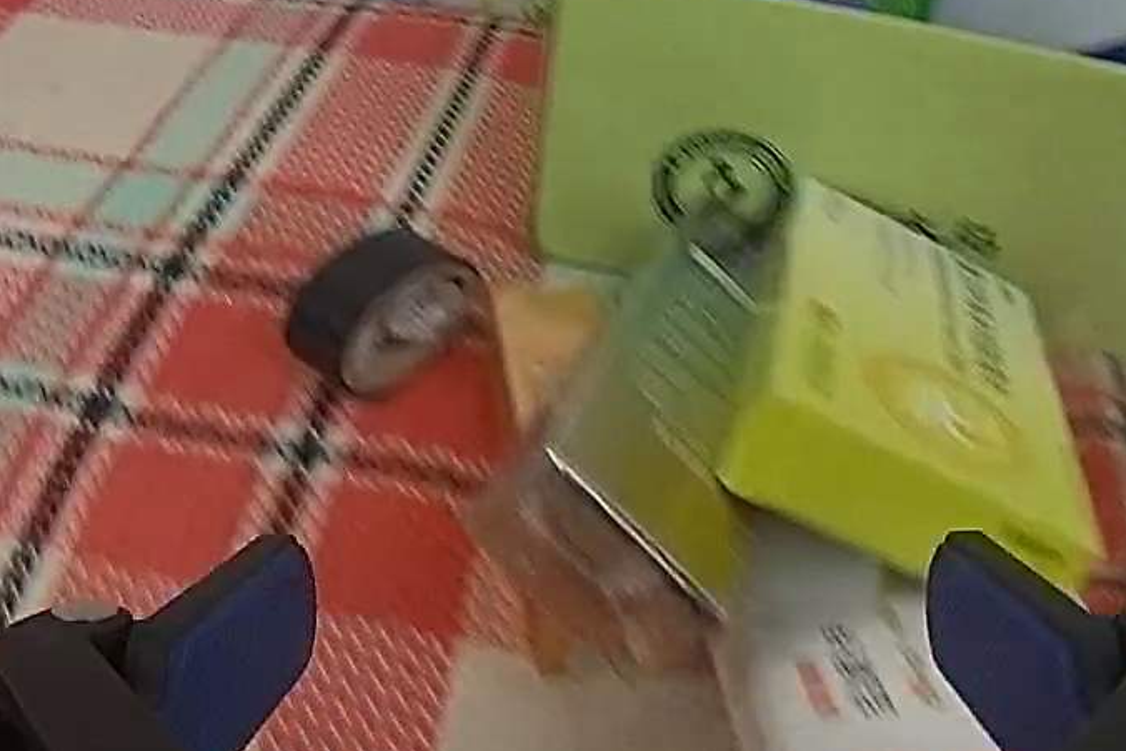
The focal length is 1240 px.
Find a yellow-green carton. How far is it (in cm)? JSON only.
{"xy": [905, 390], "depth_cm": 21.8}
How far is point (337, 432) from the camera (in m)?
0.27
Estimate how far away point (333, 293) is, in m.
0.27
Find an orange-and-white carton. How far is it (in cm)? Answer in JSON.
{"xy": [871, 740], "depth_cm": 17.7}
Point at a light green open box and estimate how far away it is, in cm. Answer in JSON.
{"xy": [971, 140], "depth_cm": 29.4}
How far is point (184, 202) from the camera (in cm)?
32.6
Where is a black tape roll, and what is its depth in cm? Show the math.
Pixel: (380, 315)
Edges: (296, 360), (467, 260)
Span in pixels = sqrt((467 - 296)^2 + (360 - 260)^2) = 198 px
Physical span: about 4.6 cm
Distance = focal length * physical span / span in pixels = 1240 * 4.6 / 198 = 28.8 cm
